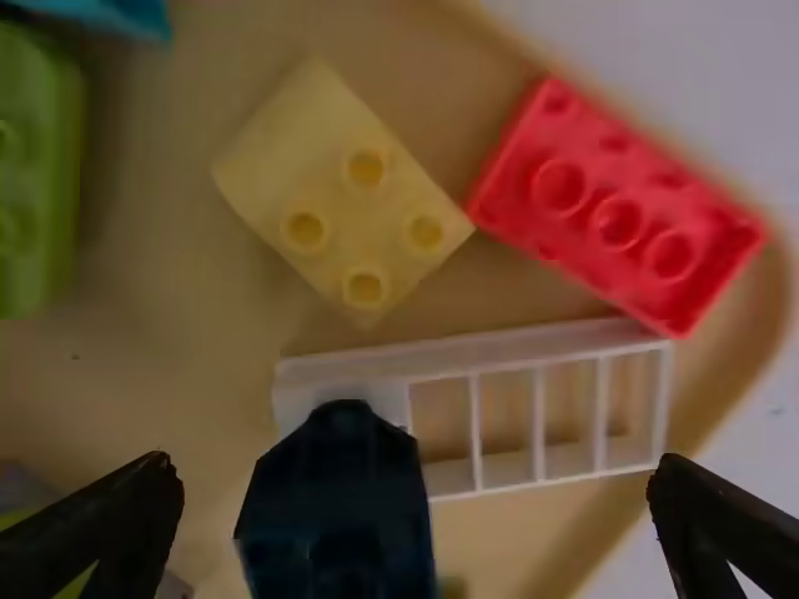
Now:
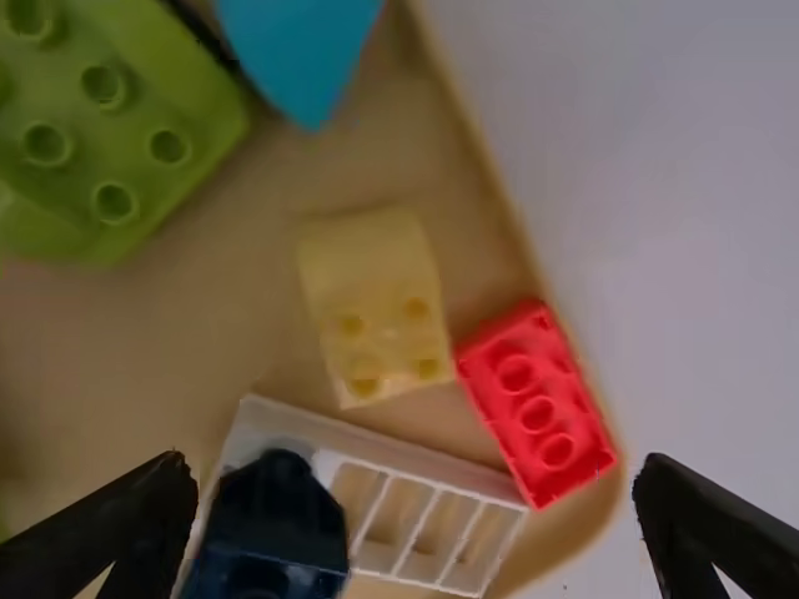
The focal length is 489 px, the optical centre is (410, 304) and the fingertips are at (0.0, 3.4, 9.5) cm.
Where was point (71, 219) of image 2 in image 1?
out of view
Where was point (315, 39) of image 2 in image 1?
out of view
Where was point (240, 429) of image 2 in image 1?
[281, 401]
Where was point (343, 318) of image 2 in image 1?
[299, 227]
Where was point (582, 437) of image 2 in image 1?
[697, 223]
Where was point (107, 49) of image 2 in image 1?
out of view
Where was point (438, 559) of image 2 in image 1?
[587, 442]
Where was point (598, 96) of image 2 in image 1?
out of view
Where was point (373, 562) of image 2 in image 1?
[509, 475]
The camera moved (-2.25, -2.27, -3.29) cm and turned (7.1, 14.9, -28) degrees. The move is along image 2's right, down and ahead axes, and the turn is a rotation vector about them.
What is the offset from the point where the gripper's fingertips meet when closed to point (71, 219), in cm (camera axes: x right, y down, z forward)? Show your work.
In image 1: out of view, so can't triangulate
Depth ~ 10.2 cm
Right of the camera = (x - centre x) * depth / focal length = (71 - 410) * 10.2 / 489 = -7.1 cm
Down from the camera = (y - centre y) * depth / focal length = (219 - 304) * 10.2 / 489 = -1.8 cm
From the fingertips = (right, down, depth) - fingertips = (-7.1, -1.8, 10.2) - (0.0, 3.4, 9.5) = (-7.1, -5.2, 0.7) cm
If I closed now, would that point be between the fingertips? no
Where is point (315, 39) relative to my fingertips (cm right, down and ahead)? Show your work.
In image 1: out of view, so can't triangulate
Depth ~ 9.6 cm
Right of the camera = (x - centre x) * depth / focal length = (315 - 410) * 9.6 / 489 = -1.9 cm
Down from the camera = (y - centre y) * depth / focal length = (39 - 304) * 9.6 / 489 = -5.2 cm
From the fingertips = (right, down, depth) - fingertips = (-1.9, -5.2, 9.6) - (0.0, 3.4, 9.5) = (-1.9, -8.6, 0.1) cm
If I closed now, would that point be between the fingertips? no
